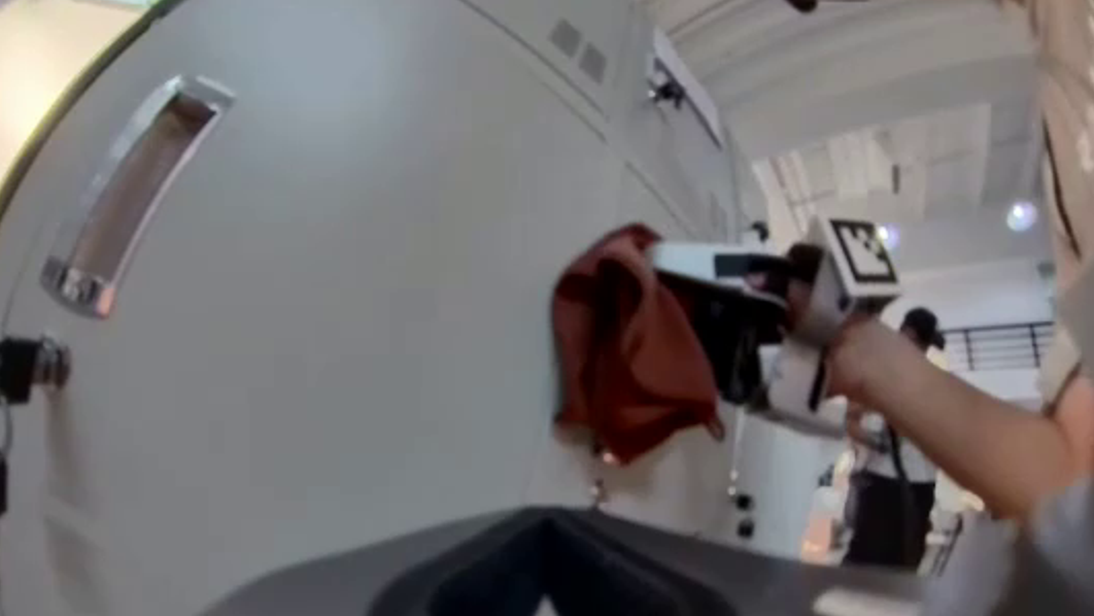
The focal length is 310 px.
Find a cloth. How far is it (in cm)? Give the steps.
Location: (631, 343)
Opposite edges: (558, 369), (691, 324)
Apparent span = √((691 - 558)² + (369 - 324)²) = 140 px
Real span ≈ 7.8 cm
Depth = focal length · real span / apparent span = 310 · 7.8 / 140 = 17.3 cm
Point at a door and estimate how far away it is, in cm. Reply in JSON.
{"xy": [289, 303], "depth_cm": 10.1}
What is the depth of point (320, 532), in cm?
10.1
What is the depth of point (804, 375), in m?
0.163
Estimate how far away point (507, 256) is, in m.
0.166
